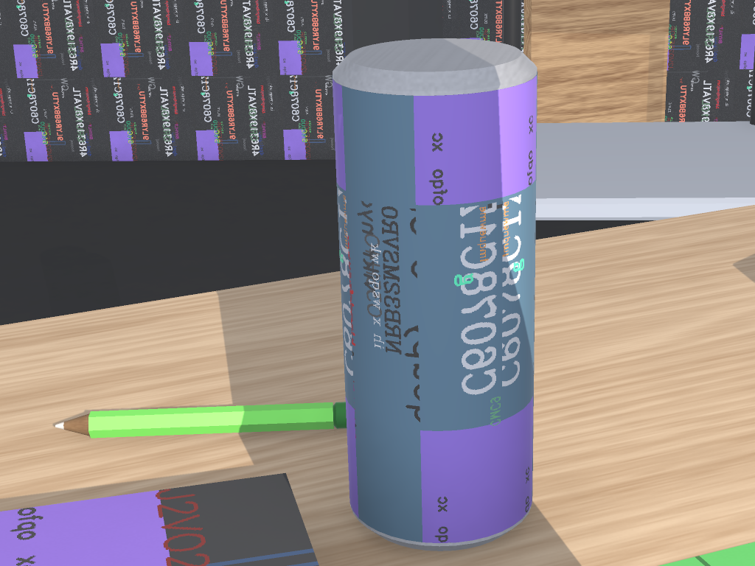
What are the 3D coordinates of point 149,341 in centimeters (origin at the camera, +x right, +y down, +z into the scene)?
(-8.8, 2.3, 52.6)

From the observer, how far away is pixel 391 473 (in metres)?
0.37

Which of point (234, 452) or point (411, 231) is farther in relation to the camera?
point (234, 452)

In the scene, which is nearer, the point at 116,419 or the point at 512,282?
the point at 512,282

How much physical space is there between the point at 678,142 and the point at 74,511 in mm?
1745

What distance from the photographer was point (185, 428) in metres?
0.45

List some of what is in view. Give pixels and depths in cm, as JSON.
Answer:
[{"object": "pencil", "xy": [209, 420], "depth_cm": 44.6}]

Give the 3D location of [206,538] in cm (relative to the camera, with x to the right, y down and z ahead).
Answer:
(-4.4, 6.6, 35.3)

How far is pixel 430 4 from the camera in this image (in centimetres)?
355.6

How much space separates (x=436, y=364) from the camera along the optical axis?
354 mm

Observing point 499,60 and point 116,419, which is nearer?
point 499,60

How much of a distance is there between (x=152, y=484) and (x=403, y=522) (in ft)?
0.29

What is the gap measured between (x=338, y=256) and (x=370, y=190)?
2.63m

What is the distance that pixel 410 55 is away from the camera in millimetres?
351

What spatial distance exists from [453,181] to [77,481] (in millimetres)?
165

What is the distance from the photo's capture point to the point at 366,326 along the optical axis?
1.178 feet

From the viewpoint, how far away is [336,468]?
1.394ft

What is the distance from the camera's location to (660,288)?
564 mm
